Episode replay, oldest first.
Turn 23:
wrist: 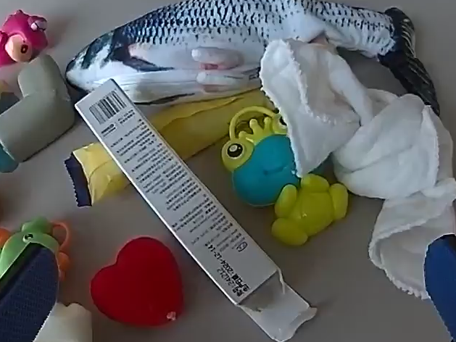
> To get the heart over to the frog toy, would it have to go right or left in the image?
right
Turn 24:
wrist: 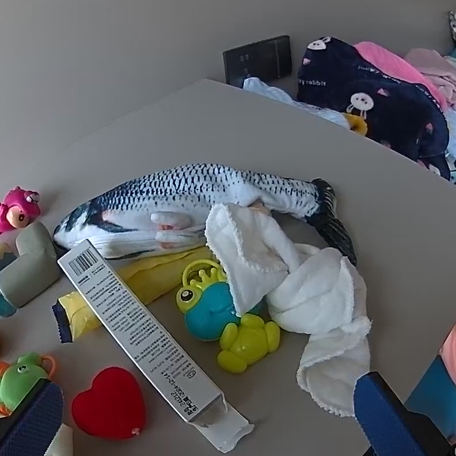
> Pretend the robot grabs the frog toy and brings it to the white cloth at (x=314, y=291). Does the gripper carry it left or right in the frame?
right
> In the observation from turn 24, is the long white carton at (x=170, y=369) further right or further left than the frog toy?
right
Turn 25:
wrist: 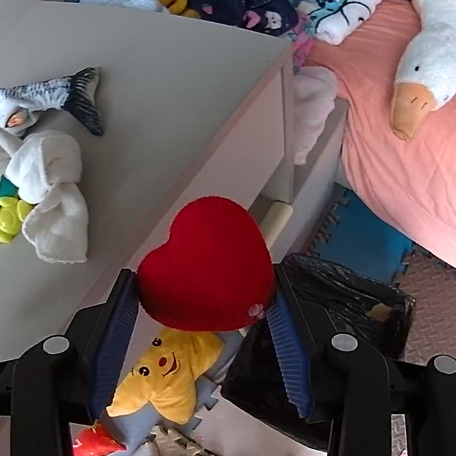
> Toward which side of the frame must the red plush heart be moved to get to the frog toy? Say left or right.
left
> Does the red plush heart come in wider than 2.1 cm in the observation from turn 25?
Yes
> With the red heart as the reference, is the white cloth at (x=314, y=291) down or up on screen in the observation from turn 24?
up
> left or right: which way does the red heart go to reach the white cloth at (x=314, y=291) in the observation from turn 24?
right
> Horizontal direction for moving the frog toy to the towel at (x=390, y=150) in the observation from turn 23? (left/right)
right
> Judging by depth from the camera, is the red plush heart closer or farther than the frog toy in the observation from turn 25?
closer
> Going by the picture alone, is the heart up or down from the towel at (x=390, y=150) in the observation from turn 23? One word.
down
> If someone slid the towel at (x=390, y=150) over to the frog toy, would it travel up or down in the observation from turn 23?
down
